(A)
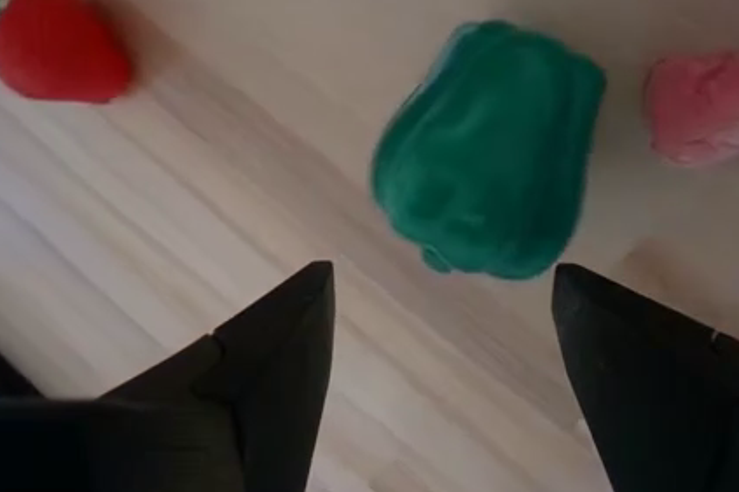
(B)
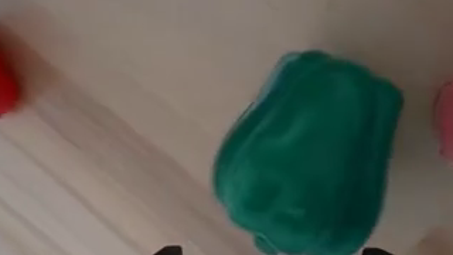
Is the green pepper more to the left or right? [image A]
Right.
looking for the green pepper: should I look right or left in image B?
Right.
